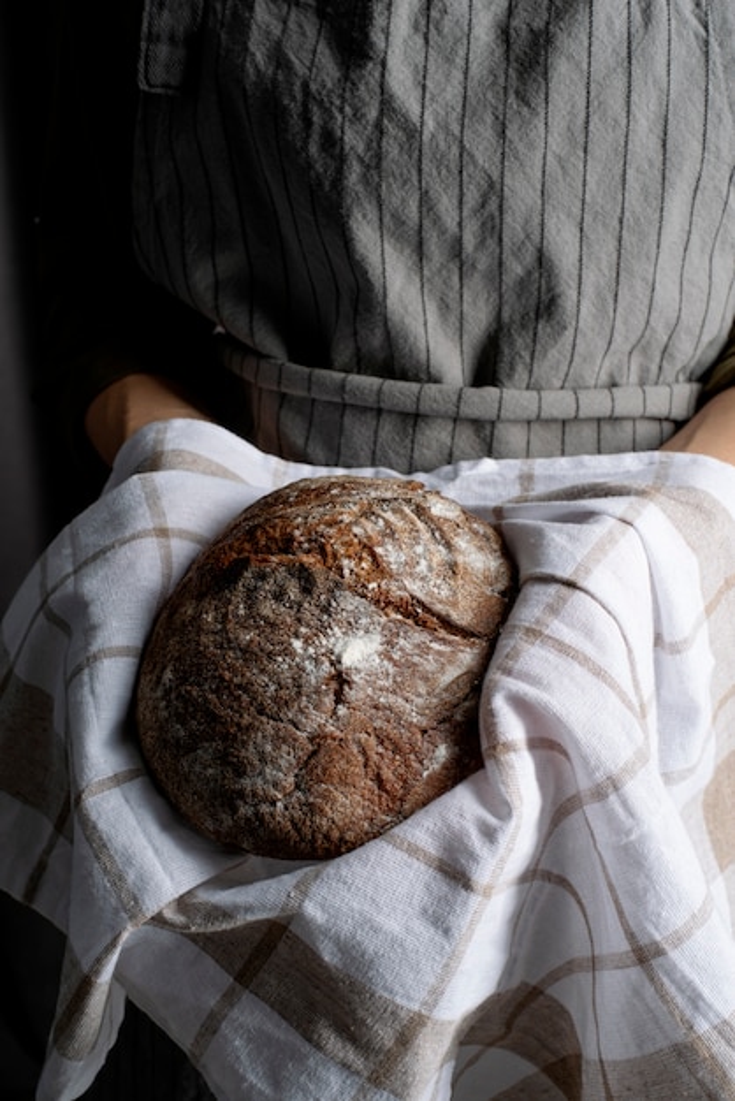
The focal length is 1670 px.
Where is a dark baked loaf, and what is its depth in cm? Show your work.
Position in the image: (324, 667)
Opposite edges: (194, 825), (451, 502)
Apparent size = sqrt((451 - 194)^2 + (825 - 502)^2) = 413 px
Actual size: about 22.0 cm
Distance = focal length * actual size / apparent size = 1670 * 22.0 / 413 = 89.0 cm
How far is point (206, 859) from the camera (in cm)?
89.4
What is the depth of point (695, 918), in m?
0.850
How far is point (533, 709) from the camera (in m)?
0.864
